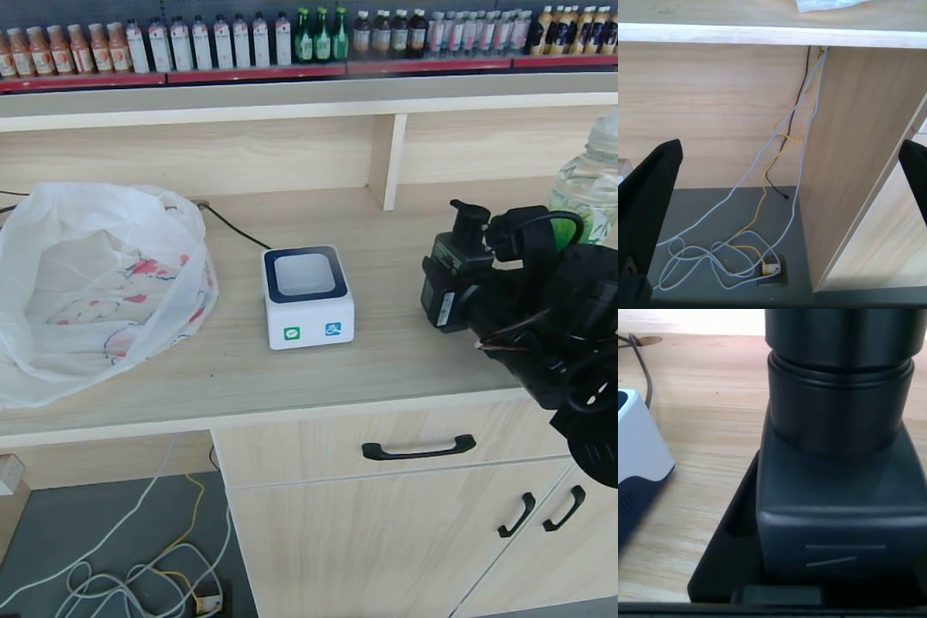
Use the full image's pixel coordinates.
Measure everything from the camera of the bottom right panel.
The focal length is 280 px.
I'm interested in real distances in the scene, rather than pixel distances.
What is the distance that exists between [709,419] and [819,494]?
0.249 m

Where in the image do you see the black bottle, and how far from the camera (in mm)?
(838, 480), 64 mm

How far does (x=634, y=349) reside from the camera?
460mm

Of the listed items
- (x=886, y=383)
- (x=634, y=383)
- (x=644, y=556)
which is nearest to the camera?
(x=886, y=383)

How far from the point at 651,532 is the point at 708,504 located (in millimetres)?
40

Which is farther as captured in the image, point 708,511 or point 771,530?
point 708,511

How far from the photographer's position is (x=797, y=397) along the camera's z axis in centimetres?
6.4

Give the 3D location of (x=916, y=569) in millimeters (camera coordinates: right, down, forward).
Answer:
(37, 27, 68)

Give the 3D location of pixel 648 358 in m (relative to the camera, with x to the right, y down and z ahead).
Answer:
(-0.182, -0.156, 0.435)

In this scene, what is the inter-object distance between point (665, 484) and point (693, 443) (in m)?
0.053

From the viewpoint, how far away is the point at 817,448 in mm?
68

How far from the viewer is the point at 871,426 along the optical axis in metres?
0.064

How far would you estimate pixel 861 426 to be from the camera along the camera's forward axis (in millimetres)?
63

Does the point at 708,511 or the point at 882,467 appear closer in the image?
the point at 882,467

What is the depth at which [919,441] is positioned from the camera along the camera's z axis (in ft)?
0.765

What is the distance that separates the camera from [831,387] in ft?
0.193

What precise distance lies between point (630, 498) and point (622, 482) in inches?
0.43

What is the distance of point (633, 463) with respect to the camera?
183mm
